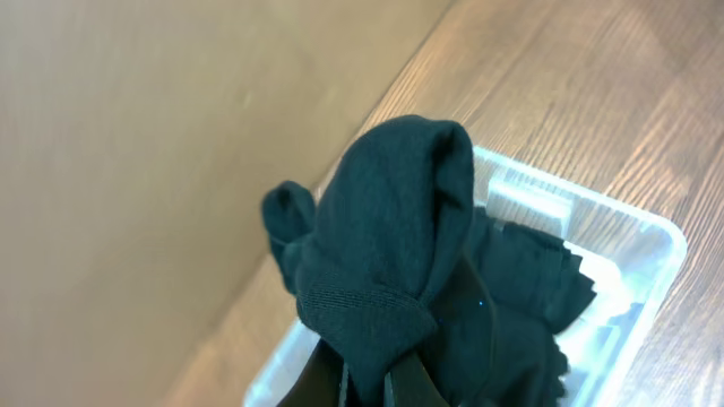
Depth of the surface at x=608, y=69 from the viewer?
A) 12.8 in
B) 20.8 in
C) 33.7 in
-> B) 20.8 in
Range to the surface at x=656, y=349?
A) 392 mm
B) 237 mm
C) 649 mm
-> A) 392 mm
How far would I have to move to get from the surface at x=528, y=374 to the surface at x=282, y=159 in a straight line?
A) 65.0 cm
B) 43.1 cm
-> B) 43.1 cm
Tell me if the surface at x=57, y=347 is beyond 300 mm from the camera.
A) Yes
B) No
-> A) Yes
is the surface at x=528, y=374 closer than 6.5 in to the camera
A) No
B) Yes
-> A) No
